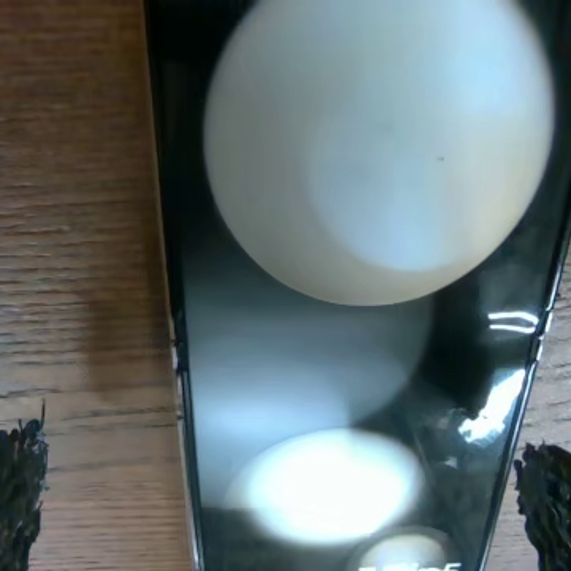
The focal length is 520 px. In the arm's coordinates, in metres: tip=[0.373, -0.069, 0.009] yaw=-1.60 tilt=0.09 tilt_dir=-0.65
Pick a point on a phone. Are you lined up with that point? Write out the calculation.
Phone: pixel (371, 395)
Going straight down, the gripper lands at: (285, 427)
Error right in the picture ≈ 0.017 m
Error up in the picture ≈ 0.007 m
Picture right, in the arm's axes = (cos(yaw), sin(yaw)) = (cos(-1.60), sin(-1.60)) = (-0.029, -1.000)
Picture up, in the arm's axes = (-sin(yaw), cos(yaw)) = (1.000, -0.029)
Move = error right × picture right + error up × picture up = 0.017 × (-0.029, -1.000) + 0.007 × (1.000, -0.029) = (0.007, -0.017) m
Target = tip + move = (0.373, -0.069) + (0.007, -0.017) = (0.380, -0.086) m
Distance to move = √(0.007² + (-0.017)²) = 0.018 m
Lined up (within 0.02 m)? 0.018 < 0.02, so yes
